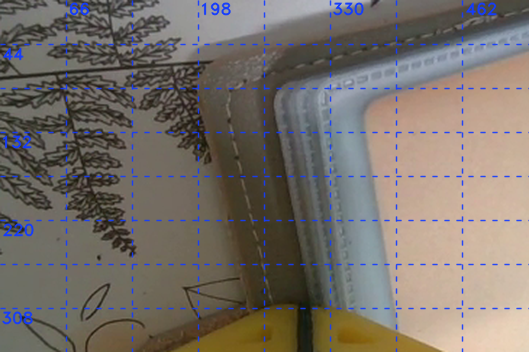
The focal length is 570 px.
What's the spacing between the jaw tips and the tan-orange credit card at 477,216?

0.035 m

